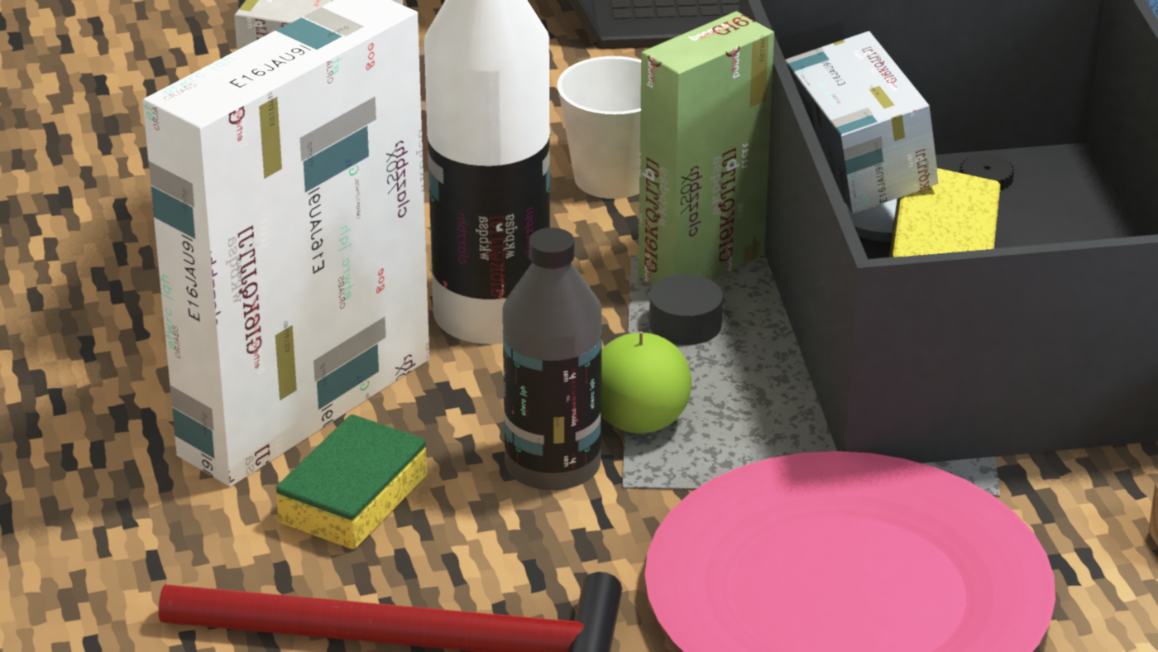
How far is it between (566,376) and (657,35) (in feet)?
2.043

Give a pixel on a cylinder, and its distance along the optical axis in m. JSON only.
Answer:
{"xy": [686, 309], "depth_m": 2.195}

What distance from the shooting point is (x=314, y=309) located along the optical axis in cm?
206.4

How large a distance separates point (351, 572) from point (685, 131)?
422 mm

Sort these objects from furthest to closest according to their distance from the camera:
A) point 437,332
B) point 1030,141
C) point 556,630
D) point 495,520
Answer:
point 1030,141 > point 437,332 > point 495,520 > point 556,630

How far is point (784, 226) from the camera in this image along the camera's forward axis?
221.7 centimetres

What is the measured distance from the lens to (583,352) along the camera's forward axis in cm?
200.8

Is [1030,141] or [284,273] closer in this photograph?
[284,273]

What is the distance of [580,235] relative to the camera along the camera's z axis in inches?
91.65

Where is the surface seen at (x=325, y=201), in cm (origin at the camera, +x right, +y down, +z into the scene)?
(-17.2, -8.4, 202.7)

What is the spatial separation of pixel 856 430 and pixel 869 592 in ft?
0.457

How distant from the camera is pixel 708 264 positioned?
2.261 meters

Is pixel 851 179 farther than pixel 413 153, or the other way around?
pixel 851 179

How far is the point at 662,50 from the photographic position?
85.24 inches

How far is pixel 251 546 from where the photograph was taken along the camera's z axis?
2.016 meters

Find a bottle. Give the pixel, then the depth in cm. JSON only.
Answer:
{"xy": [552, 369], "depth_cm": 200.7}

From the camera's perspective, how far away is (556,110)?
2482 millimetres

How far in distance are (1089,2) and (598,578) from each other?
2.305ft

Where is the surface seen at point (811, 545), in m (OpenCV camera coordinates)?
(0.156, 0.147, 2.008)
